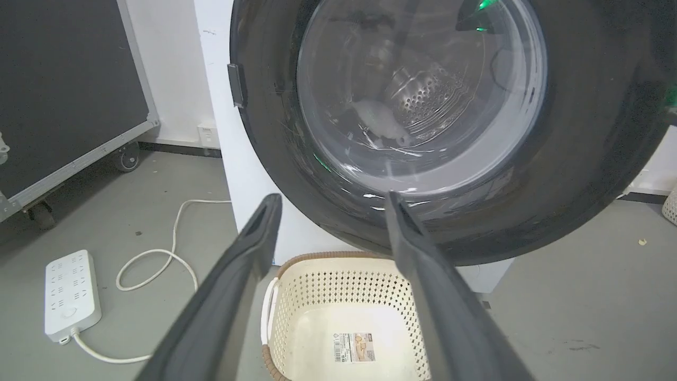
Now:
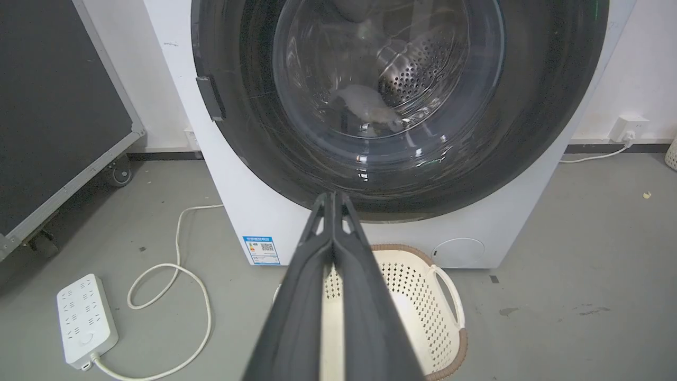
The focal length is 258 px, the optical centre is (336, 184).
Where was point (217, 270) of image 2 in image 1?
[210, 262]
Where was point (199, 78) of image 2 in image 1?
[230, 65]
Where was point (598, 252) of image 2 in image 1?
[591, 290]
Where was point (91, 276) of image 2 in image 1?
[83, 252]
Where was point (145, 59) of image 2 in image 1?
[172, 54]
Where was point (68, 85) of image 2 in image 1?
[96, 66]
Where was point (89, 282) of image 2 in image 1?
[81, 258]
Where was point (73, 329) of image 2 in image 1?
[57, 301]
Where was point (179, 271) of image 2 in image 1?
[172, 258]
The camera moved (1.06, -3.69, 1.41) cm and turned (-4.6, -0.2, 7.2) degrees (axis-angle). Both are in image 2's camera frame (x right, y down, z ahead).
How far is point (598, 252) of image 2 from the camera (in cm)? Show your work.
Match in image 1: (591, 290)
Lens distortion: too large to triangulate
Depth ≈ 64.5 cm
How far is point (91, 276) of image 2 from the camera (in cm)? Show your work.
Match in image 1: (83, 252)
Lens distortion: too large to triangulate
Depth ≈ 66.0 cm
